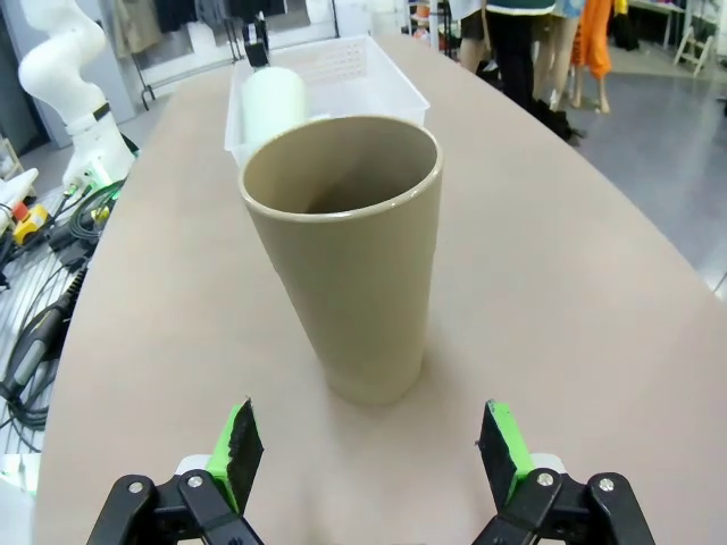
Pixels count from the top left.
The distance from the camera to the brown cup @ (347, 262) comes out to 5.9 inches.
Measured in 3D, the distance from the brown cup @ (347, 262) to the basket @ (341, 63) is 21.9 inches.
Measured point to point, pixel (426, 427) and pixel (131, 392) are 8.9 inches apart.
Between pixel (536, 107) and pixel (476, 342), the distance is 86.4 inches.
